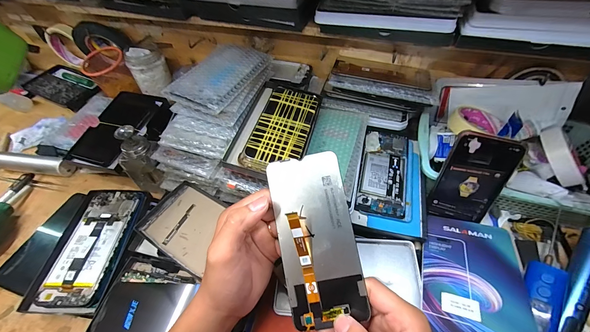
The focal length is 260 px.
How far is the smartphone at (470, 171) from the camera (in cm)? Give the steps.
Edge pixels: (494, 135), (452, 218)
Actual size across the view ≈ 12.5 cm
Size in the image = √((494 − 452)² + (218 − 135)²) = 93 px
Depth = focal length × actual size / size in the image = 260 × 12.5 / 93 = 34.9 cm
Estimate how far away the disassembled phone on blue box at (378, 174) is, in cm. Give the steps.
Edge pixels: (392, 133), (379, 214)
Actual size across the view ≈ 13.0 cm
Size in the image = √((392 − 379)² + (214 − 133)²) = 82 px
Depth = focal length × actual size / size in the image = 260 × 13.0 / 82 = 41.2 cm
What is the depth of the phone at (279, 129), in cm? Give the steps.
Edge pixels: (304, 91), (262, 171)
Actual size across the view ≈ 12.8 cm
Size in the image = √((304 − 262)² + (171 − 91)²) = 90 px
Depth = focal length × actual size / size in the image = 260 × 12.8 / 90 = 37.0 cm
